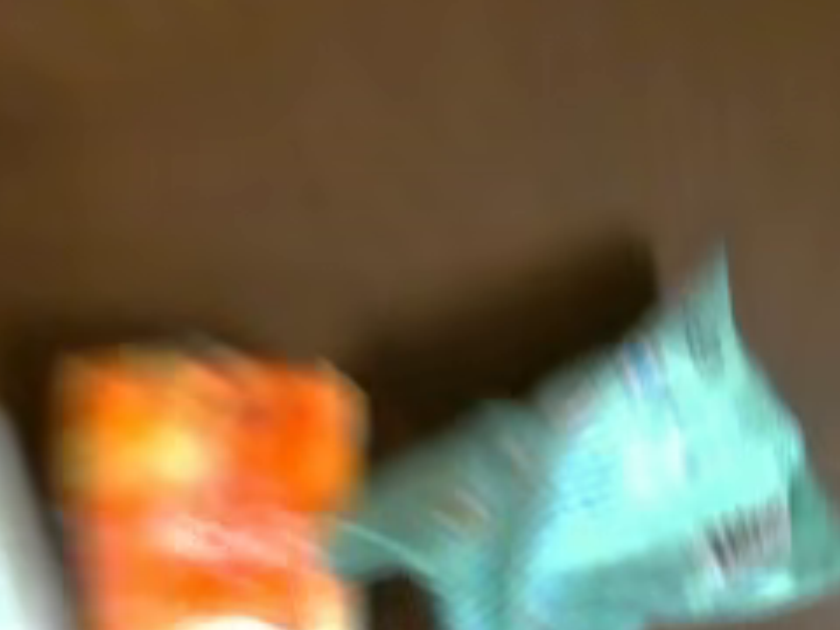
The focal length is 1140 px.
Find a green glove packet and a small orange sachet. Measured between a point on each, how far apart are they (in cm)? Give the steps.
Green glove packet: pixel (607, 509), depth ~ 23.3 cm
Small orange sachet: pixel (211, 439), depth ~ 21.5 cm
Difference across the image ~ 7.7 cm
Depth difference = 23.3 - 21.5 = 1.8 cm
Straight-line distance = sqrt(difference across the image**2 + depth difference**2) = sqrt(7.7**2 + 1.8**2) = 7.9 cm
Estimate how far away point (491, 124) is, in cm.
25.9
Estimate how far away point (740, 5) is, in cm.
28.0
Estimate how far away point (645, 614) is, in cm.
25.0
